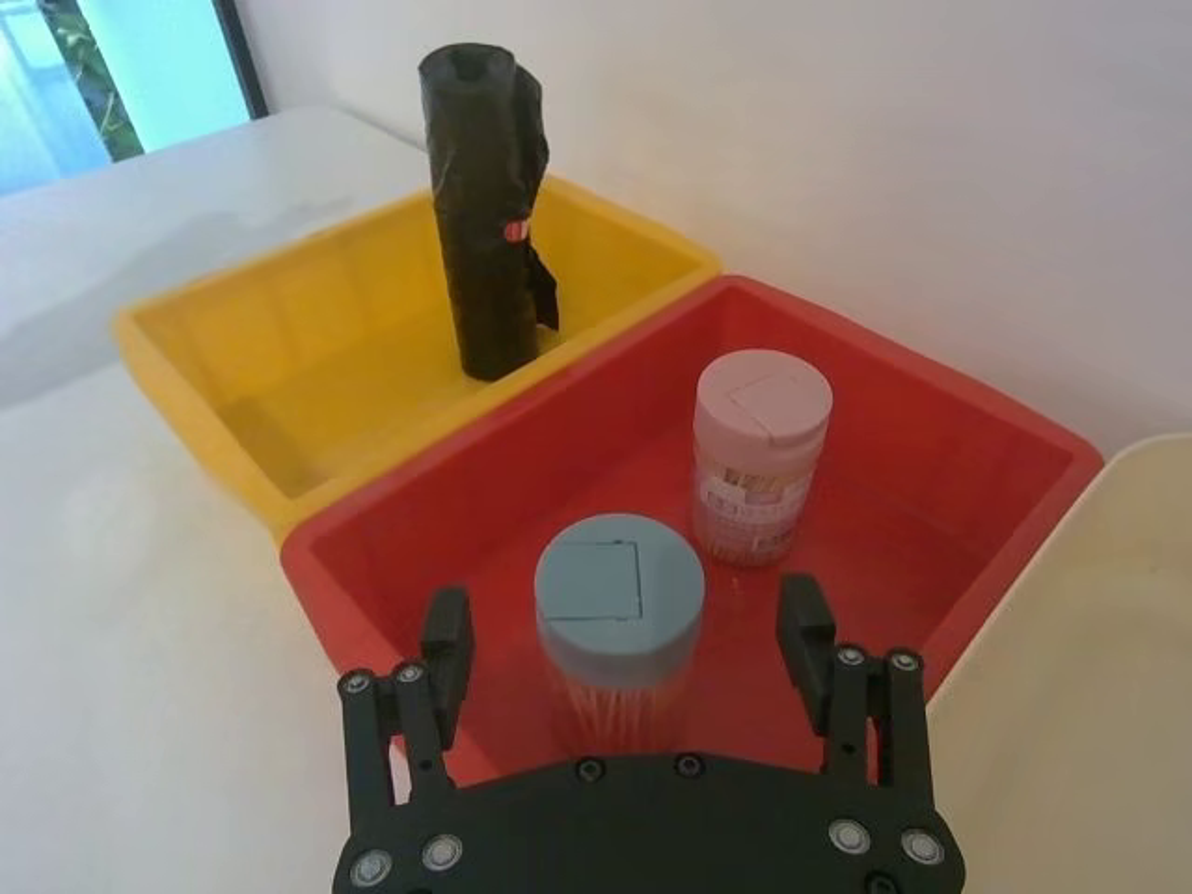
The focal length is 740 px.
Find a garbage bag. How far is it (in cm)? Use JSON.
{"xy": [488, 207], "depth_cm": 32.2}
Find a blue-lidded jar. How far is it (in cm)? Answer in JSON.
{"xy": [621, 585], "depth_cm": 20.7}
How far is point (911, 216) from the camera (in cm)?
34.9
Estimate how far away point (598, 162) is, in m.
0.48
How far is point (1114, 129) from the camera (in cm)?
27.5
